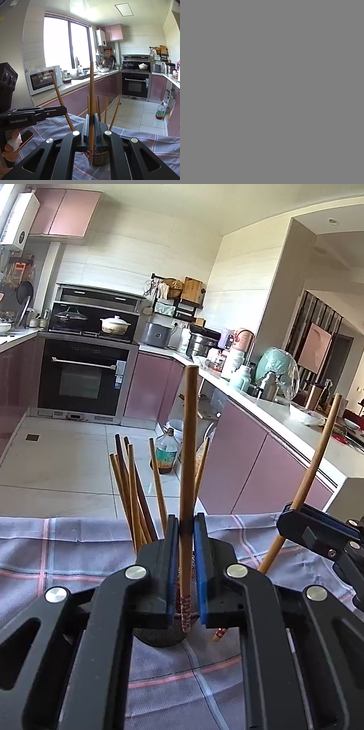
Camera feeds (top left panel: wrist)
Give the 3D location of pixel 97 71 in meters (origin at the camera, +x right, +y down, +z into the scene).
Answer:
(0.188, -0.461, 2.099)

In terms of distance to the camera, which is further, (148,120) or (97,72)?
(97,72)

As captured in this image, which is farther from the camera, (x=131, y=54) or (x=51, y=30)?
(x=131, y=54)

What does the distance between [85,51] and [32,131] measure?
88.16 inches

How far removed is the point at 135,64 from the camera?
7.015ft

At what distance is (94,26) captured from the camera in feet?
6.869

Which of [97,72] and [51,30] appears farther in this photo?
[97,72]

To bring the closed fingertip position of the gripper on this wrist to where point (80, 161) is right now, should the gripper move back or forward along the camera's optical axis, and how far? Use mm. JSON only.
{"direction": "forward", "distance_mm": 94}

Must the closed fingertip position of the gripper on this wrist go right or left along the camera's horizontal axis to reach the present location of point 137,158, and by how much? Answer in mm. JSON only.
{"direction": "right", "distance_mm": 33}

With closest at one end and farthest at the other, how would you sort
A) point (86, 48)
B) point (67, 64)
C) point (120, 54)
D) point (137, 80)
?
point (67, 64) → point (137, 80) → point (86, 48) → point (120, 54)

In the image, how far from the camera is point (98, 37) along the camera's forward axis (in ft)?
7.184

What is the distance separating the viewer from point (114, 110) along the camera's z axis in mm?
1828

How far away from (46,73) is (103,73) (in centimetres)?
121.1

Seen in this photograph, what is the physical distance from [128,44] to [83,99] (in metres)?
2.381

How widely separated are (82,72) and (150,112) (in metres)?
1.751

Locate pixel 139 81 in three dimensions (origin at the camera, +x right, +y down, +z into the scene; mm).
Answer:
(1299, -235, 1951)

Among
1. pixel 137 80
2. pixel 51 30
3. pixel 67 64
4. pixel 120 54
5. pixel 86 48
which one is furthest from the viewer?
pixel 120 54

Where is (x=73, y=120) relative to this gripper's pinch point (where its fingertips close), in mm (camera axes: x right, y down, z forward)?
(-99, 129, 328)

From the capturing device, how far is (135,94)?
7.010ft

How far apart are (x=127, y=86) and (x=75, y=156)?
2.287 metres

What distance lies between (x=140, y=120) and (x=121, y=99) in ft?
3.307

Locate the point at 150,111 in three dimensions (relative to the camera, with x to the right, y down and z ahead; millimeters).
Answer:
(1366, 457, 1517)

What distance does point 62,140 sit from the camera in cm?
6.7

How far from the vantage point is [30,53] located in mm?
914

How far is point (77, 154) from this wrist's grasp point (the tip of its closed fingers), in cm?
24.0

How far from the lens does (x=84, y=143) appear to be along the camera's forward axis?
0.222 feet

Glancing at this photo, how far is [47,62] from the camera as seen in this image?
1.291 meters
